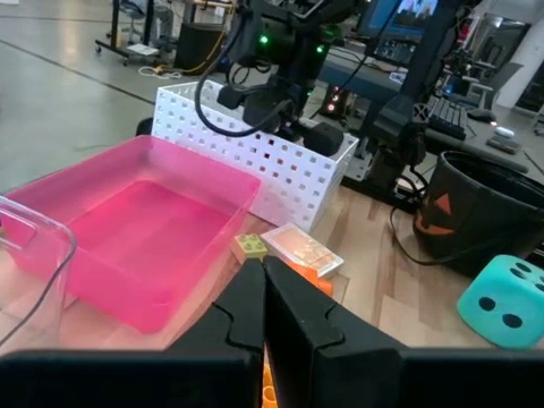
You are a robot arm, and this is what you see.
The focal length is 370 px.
How much further along its pointing direction must the tool tip go to reach the level of the die near (x=513, y=302)?
Around 9.6 inches forward.
How much do the fingers need to go left or right to get in line with the die near (x=513, y=302)?
For the die near (x=513, y=302): 11.9 inches right.
